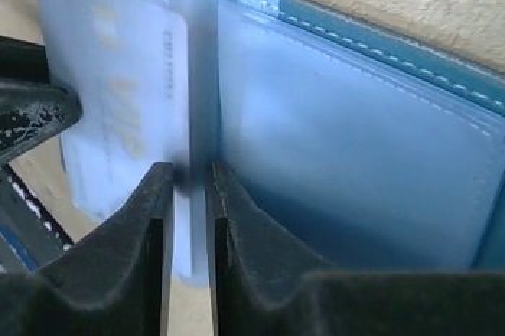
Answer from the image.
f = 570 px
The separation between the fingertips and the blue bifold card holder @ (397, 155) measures 0.06 m.
